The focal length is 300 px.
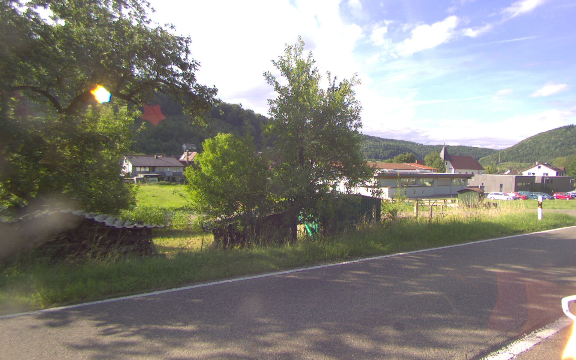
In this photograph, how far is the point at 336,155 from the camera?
897 centimetres

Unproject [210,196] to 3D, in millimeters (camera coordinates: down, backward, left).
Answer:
(329, -7161, 1937)

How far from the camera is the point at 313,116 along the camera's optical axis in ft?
24.8

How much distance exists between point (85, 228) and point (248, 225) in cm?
368

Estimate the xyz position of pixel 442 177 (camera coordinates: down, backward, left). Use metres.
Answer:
(-1.08, -70.09, -36.23)

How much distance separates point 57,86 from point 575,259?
493 inches

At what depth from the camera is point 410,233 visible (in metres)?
7.55

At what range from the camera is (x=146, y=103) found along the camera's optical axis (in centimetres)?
873

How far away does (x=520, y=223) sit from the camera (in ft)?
33.5

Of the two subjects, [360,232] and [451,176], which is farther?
[451,176]

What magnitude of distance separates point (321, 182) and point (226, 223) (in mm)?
2910

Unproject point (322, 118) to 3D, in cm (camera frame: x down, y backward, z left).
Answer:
(-155, -753, -83)

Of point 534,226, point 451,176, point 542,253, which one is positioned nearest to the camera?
point 542,253

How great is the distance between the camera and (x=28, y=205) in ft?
26.6

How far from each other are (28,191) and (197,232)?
6.84 metres

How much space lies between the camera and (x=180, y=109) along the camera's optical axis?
10161 mm

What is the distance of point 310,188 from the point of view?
7686mm

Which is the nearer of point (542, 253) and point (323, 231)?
point (542, 253)

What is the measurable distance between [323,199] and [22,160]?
6.73 meters

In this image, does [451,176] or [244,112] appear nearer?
[244,112]

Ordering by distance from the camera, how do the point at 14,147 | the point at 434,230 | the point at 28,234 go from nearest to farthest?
the point at 14,147 → the point at 28,234 → the point at 434,230

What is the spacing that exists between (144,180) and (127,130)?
218ft

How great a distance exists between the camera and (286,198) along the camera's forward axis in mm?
8492
